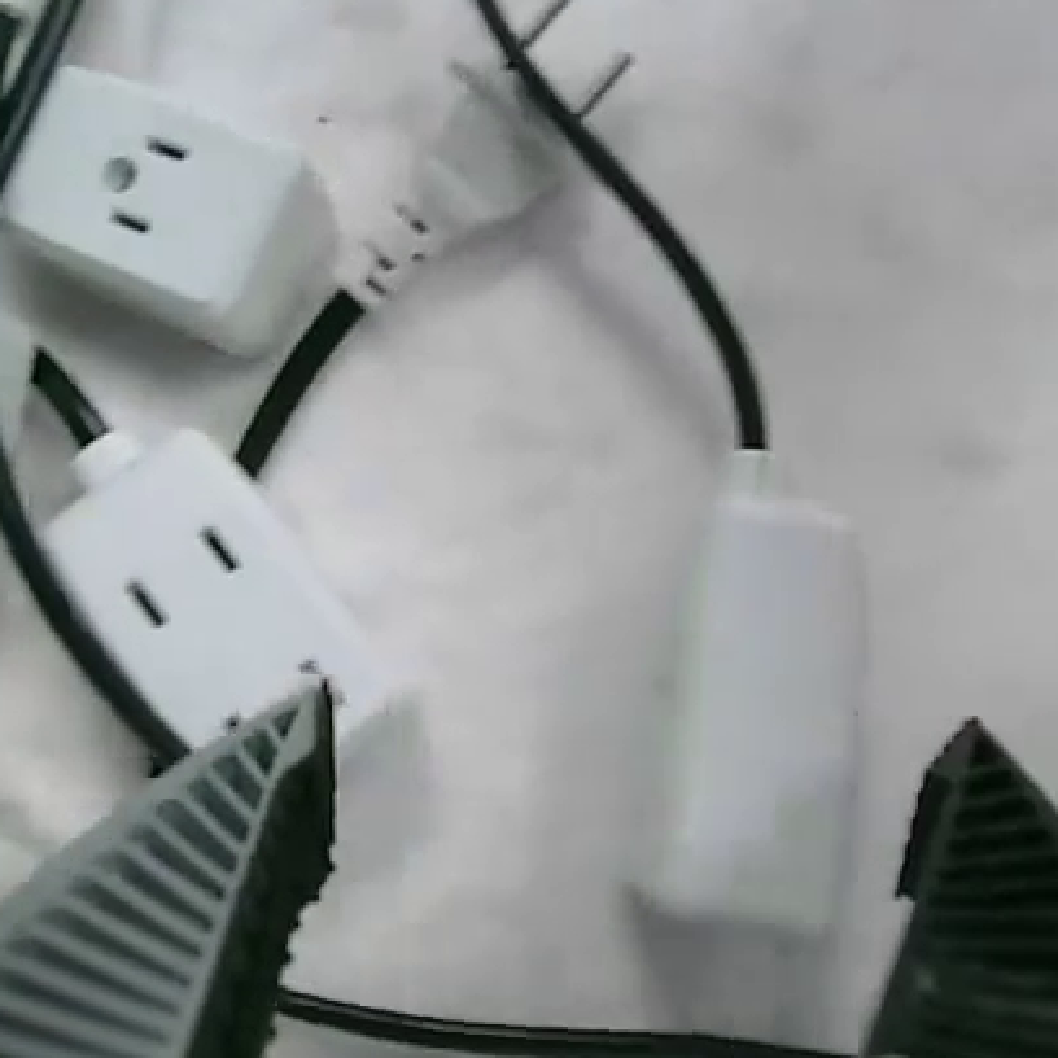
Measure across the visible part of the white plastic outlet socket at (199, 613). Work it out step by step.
True span ≈ 2.8 cm
Opposite edges: (122, 667), (299, 545)
Span in pixels = sqrt((299 - 122)^2 + (667 - 545)^2) = 215 px
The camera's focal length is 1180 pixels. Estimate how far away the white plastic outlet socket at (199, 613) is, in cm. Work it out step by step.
Distance = focal length * true span / span in pixels = 1180 * 2.8 / 215 = 15.4 cm
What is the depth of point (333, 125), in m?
0.171
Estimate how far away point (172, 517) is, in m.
0.156
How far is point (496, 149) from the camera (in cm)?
16.3
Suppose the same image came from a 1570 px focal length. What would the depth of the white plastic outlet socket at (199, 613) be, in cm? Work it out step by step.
Distance = focal length * true span / span in pixels = 1570 * 2.8 / 215 = 20.4 cm
